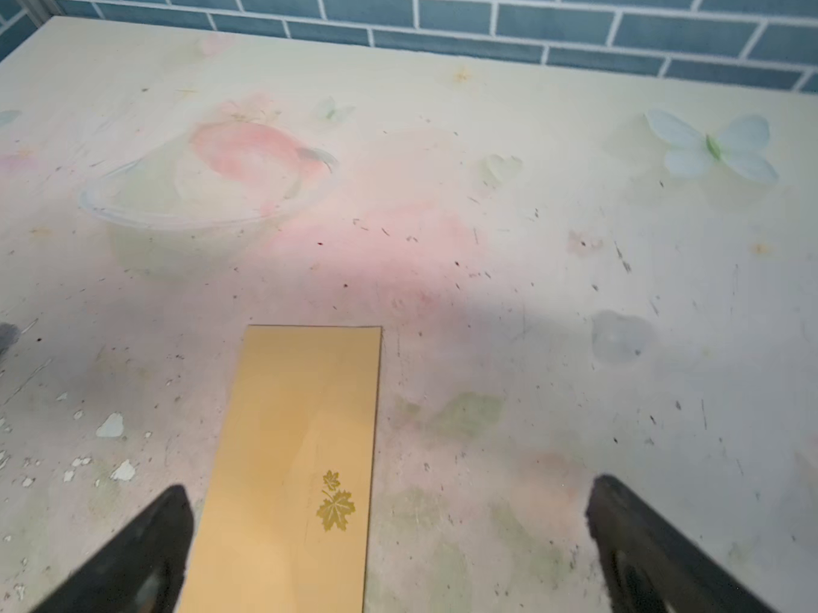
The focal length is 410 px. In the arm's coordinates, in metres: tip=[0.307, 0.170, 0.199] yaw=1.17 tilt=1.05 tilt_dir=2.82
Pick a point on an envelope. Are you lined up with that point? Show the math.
Envelope: at (298, 454)
Where the gripper would land, going straight down: (421, 533)
Offset right in the image ≈ -0.083 m
Offset up in the image ≈ 0.044 m
Image right, in the arm's axes = (cos(yaw), sin(yaw)) = (cos(1.17), sin(1.17)) = (0.390, 0.921)
Image up, in the arm's axes = (-sin(yaw), cos(yaw)) = (-0.921, 0.390)
Move = offset right * image right + offset up * image up = -0.083 * (0.390, 0.921) + 0.044 * (-0.921, 0.390) = (-0.073, -0.059) m
Goal = tip + move = (0.307, 0.170) + (-0.073, -0.059) = (0.234, 0.111) m
Distance to move = sqrt((-0.073)^2 + (-0.059)^2) = 0.094 m
Lined up (within 0.02 m)? 0.094 >= 0.02, so no
